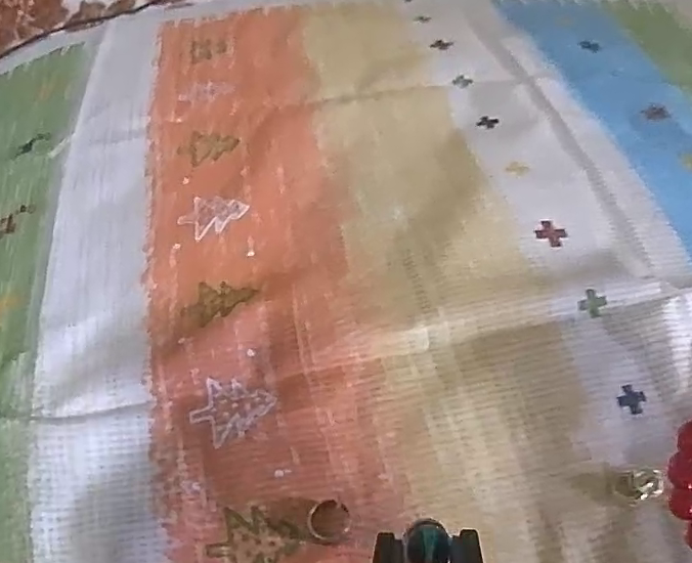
**Say the depth of the striped cloth at [374, 259]. Report lengths in inches.**
13.7 in

**Estimate depth: point [337, 372]. Report lengths in inches.**
11.9 in

**What's the z-distance of point [611, 78] from the camera in inches?**
18.9 in

**Camera distance of point [10, 490] in inches?**
10.4 in

